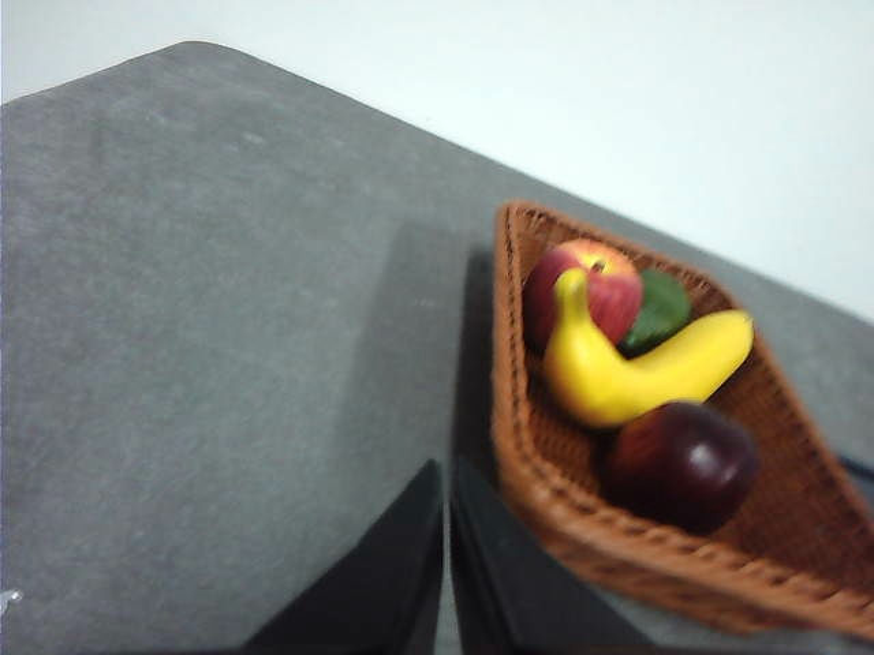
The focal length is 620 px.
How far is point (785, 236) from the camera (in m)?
0.755
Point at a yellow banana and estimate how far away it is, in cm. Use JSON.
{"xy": [615, 370], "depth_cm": 31.6}
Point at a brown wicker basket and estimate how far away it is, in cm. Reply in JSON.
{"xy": [641, 566], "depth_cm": 24.5}
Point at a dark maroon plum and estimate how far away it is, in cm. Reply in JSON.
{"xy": [679, 466], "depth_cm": 27.7}
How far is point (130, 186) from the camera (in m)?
0.377
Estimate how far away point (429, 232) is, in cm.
49.7
